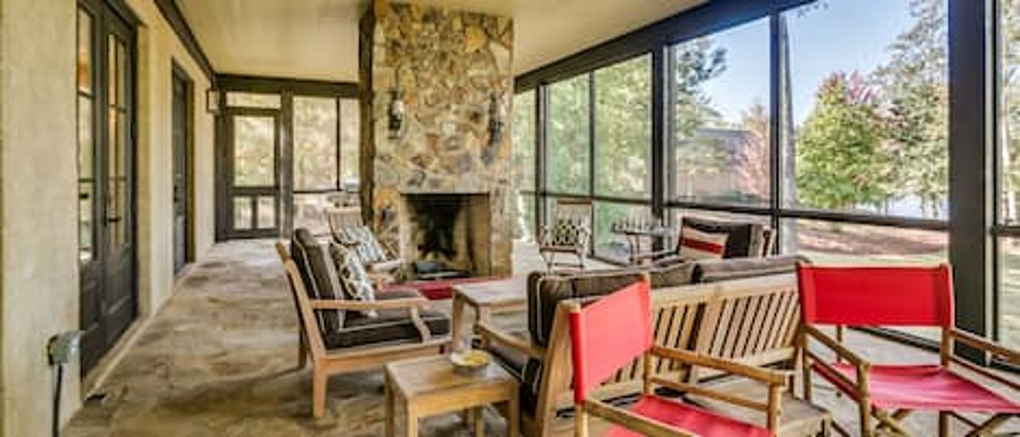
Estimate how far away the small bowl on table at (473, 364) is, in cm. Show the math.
Edges: (451, 364), (491, 357)
Physical size ≈ 15.9 cm
Size in the image = √((491 - 451)² + (364 - 357)²) = 41 px
Focal length ≈ 600 px
Distance from the camera = focal length · physical size / size in the image = 600 · 15.9 / 41 = 232.7 cm
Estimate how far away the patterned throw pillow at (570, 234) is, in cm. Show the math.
Edges: (553, 231), (588, 231)
Physical size ≈ 39.9 cm
Size in the image = 588 - 553 = 35 px
Distance from the camera = focal length · physical size / size in the image = 600 · 39.9 / 35 = 684.0 cm
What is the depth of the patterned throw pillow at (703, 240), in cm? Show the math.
Edges: (679, 238), (725, 248)
Physical size ≈ 37.6 cm
Size in the image = √((725 - 679)² + (248 - 238)²) = 47 px
Distance from the camera = focal length · physical size / size in the image = 600 · 37.6 / 47 = 480.0 cm
